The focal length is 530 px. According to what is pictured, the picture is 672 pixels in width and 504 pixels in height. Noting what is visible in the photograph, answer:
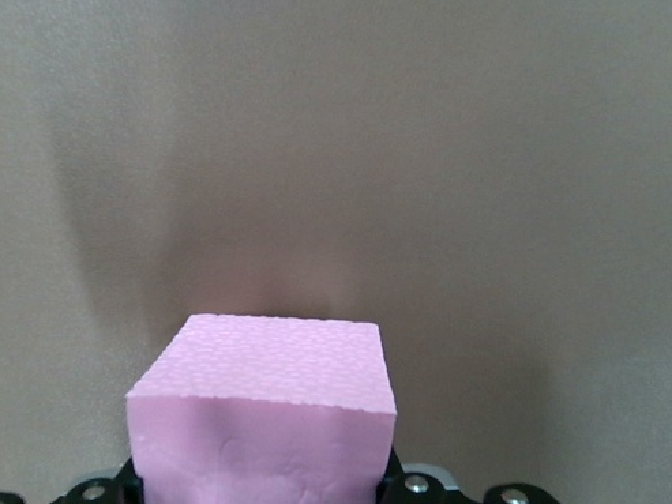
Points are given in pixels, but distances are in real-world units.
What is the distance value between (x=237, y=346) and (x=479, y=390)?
98 millimetres

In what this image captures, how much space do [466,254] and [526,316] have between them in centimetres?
3.4

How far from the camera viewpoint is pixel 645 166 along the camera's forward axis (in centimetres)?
18.6

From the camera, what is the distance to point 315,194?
167mm

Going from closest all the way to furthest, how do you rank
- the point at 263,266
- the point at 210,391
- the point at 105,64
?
1. the point at 210,391
2. the point at 105,64
3. the point at 263,266

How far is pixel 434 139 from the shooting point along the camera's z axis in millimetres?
170

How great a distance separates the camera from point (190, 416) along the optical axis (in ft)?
0.367

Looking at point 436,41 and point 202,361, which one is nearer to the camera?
point 202,361

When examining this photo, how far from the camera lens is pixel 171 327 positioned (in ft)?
0.552

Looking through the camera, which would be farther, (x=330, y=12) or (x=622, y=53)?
(x=622, y=53)

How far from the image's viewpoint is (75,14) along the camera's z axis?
0.466 ft

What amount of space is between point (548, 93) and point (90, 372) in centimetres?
17.4

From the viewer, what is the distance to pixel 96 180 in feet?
0.503

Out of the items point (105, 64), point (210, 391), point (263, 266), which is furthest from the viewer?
point (263, 266)

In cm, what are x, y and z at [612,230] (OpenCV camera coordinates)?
(9.7, -0.7, 19.0)

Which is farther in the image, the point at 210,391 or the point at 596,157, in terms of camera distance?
the point at 596,157

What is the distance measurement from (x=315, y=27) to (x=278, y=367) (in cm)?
9.9

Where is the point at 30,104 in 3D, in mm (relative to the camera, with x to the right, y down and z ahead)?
(-88, -43, 145)

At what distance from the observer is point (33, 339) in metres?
0.161

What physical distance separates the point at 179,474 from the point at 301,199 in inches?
3.42

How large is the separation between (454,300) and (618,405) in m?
0.082

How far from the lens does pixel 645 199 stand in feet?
0.621

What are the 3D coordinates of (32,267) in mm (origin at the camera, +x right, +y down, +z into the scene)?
(-93, 5, 156)
